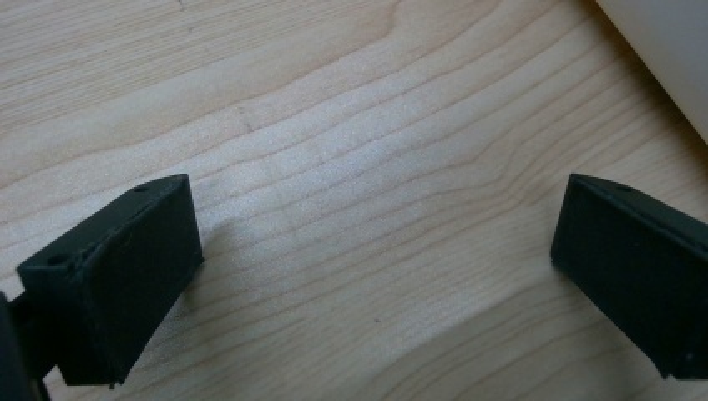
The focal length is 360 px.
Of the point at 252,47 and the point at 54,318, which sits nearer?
the point at 54,318

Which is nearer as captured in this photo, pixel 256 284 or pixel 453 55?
pixel 256 284

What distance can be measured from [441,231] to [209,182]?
67 millimetres

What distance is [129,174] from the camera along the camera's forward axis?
0.103m

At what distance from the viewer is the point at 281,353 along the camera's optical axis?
0.284 ft

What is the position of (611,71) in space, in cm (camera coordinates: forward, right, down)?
(12.1, 8.8, -4.3)

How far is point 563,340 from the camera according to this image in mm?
89

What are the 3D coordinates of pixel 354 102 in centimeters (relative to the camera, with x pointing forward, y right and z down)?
(11.4, 0.1, -3.1)

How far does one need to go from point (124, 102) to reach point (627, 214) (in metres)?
0.135

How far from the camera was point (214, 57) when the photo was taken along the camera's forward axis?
0.393ft

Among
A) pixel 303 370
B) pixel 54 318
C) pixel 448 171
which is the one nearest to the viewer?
pixel 54 318

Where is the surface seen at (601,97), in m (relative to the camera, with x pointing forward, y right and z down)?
(0.117, 0.081, -0.033)

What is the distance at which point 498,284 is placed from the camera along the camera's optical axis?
93mm

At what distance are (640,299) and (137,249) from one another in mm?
92

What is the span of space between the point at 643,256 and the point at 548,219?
36 mm

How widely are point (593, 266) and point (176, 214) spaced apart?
3.46 inches

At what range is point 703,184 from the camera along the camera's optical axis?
0.346 ft

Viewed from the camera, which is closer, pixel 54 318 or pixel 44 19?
pixel 54 318

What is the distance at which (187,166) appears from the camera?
0.105m

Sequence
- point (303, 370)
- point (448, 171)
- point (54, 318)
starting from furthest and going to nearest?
1. point (448, 171)
2. point (303, 370)
3. point (54, 318)

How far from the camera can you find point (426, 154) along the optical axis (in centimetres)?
10.7

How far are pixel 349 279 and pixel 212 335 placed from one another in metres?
0.036

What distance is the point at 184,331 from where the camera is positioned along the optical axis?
88mm
